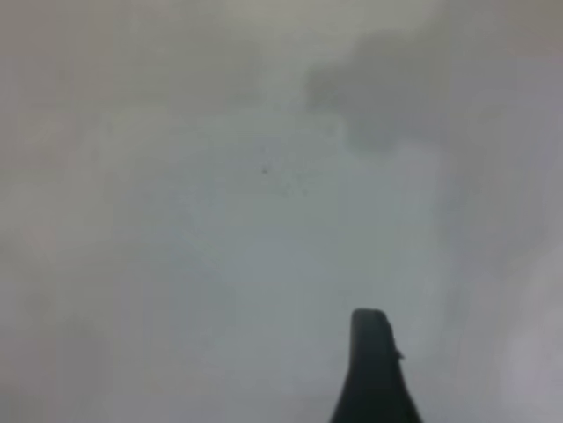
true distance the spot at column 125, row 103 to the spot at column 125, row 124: 0.012 m.
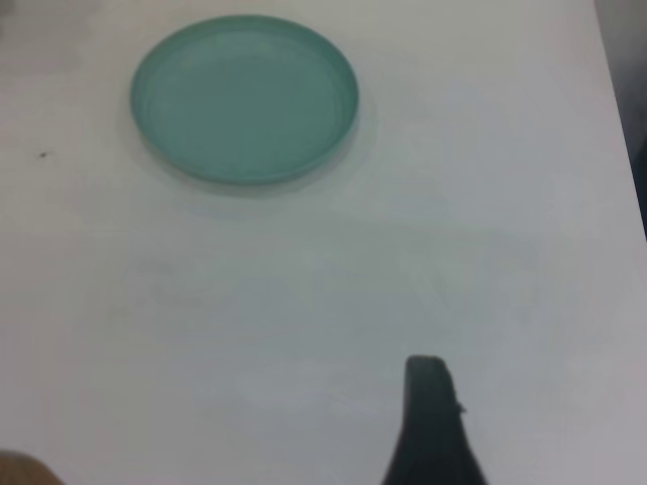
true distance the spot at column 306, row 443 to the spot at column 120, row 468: 0.122 m.
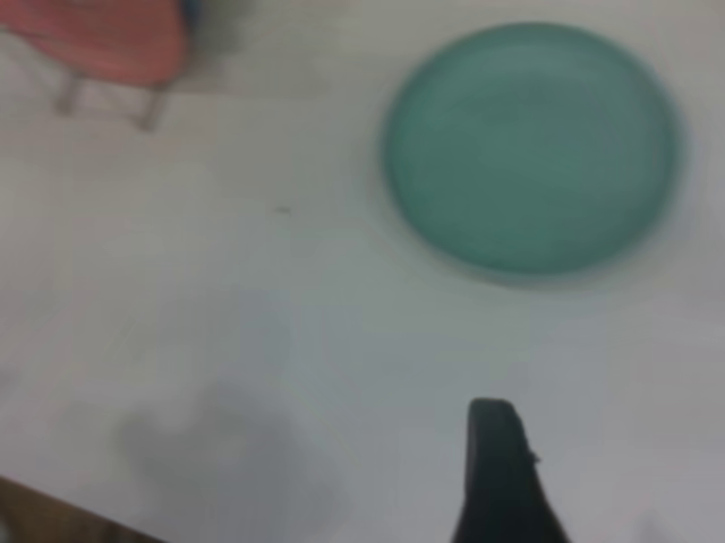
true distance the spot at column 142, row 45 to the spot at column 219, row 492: 0.348 m.
